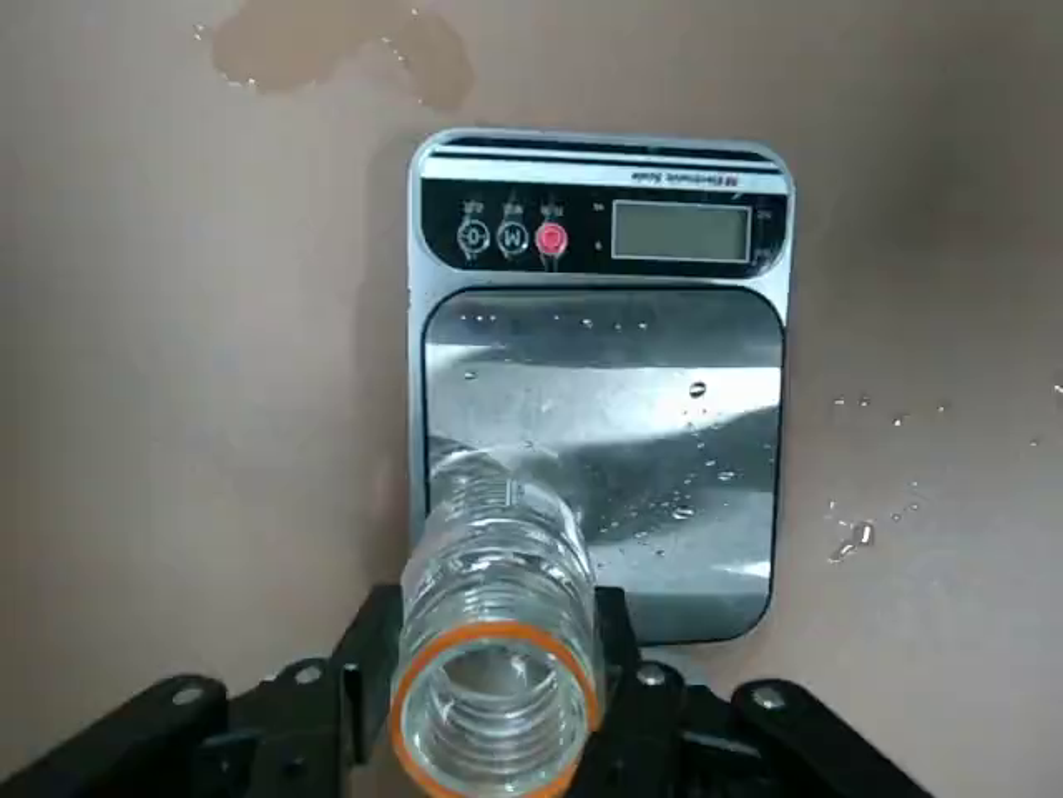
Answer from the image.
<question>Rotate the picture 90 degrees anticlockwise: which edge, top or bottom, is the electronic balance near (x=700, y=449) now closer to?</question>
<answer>Top</answer>
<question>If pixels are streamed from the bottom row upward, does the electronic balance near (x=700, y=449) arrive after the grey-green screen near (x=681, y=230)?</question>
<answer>No</answer>
